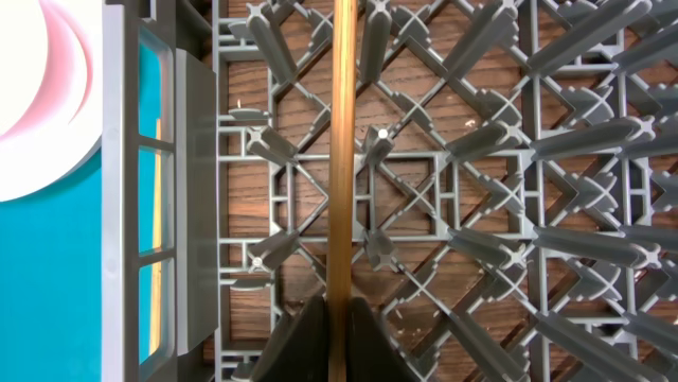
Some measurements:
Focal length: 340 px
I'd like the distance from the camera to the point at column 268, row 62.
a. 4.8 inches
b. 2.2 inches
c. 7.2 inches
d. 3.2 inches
c
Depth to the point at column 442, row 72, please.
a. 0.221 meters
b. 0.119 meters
a
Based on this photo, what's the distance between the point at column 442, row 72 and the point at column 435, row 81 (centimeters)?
1.0 centimeters
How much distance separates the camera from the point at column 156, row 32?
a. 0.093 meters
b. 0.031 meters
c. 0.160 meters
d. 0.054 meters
c
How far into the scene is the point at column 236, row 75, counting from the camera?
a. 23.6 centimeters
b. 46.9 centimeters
a
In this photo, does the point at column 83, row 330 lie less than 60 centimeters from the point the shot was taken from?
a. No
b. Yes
b
